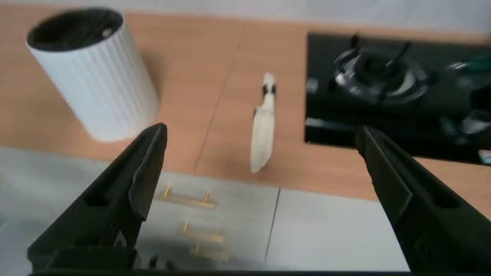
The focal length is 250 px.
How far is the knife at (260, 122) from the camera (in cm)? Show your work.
True size ≈ 4.3 cm
Opposite edges: (253, 122), (274, 123)
Size in the image = √((274 − 253)² + (123 − 122)²) = 21 px
Distance = focal length × true size ÷ size in the image = 250 × 4.3 ÷ 21 = 51.2 cm
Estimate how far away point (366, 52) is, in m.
0.676
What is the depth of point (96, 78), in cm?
38.2
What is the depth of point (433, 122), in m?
0.535
